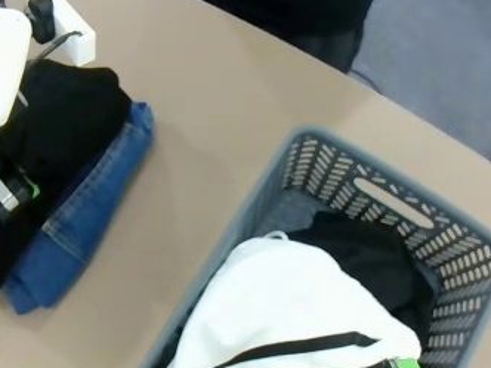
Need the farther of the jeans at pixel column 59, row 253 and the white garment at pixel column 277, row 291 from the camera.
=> the jeans
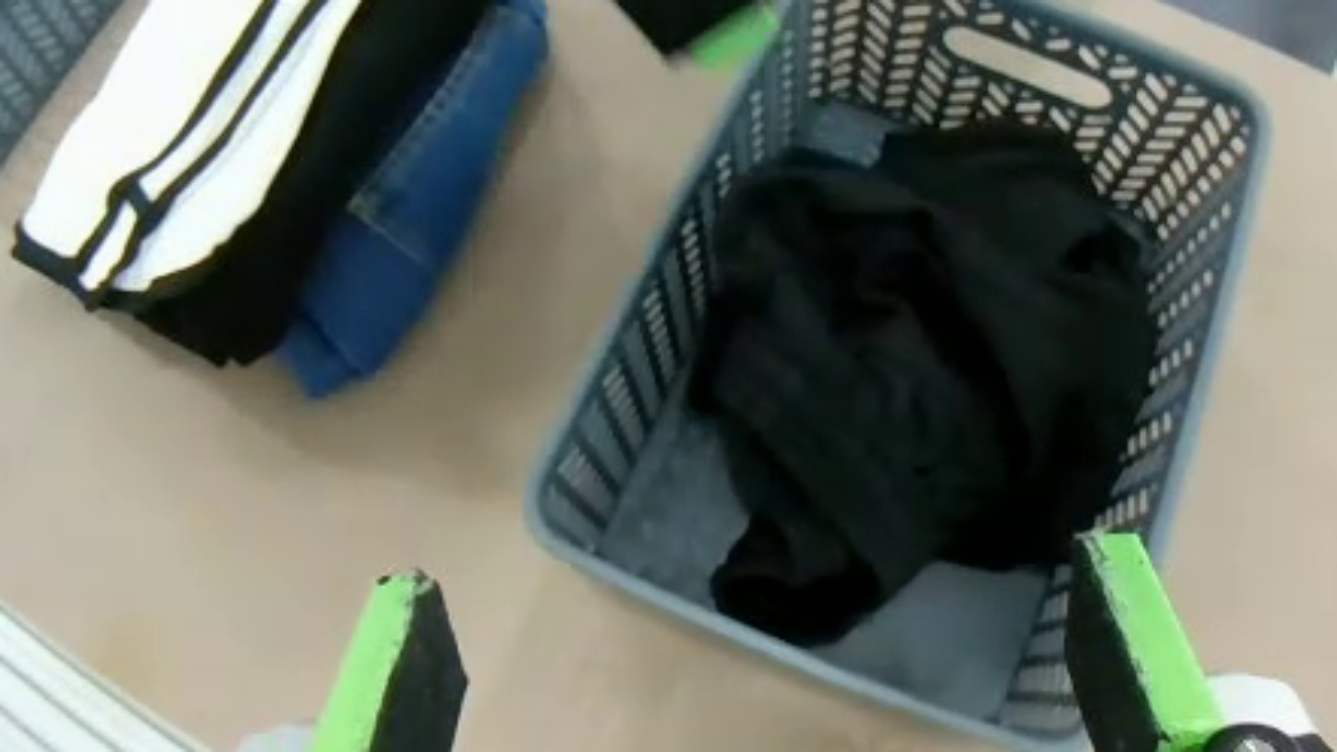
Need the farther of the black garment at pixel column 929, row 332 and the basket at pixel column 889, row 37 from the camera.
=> the basket
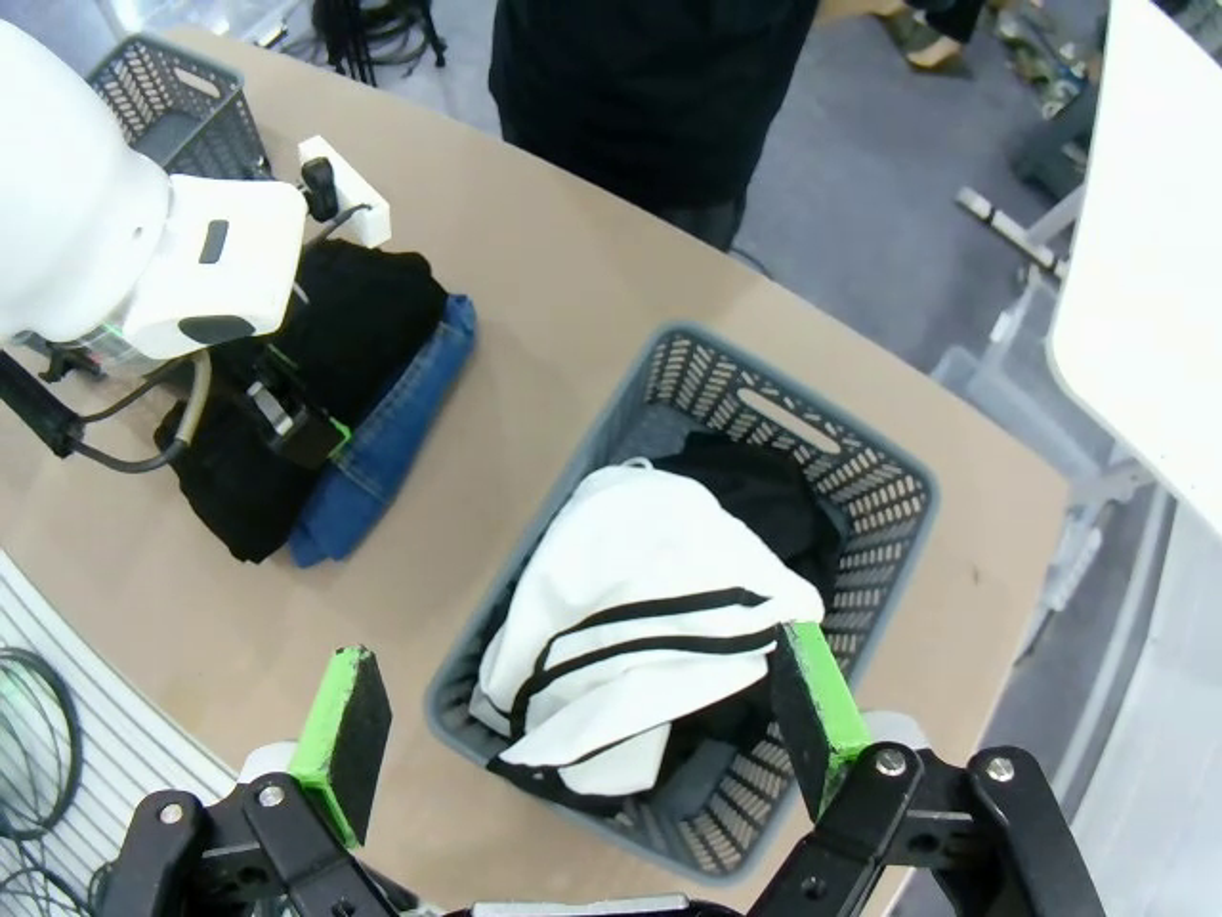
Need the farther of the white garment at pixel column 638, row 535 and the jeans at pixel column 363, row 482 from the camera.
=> the jeans
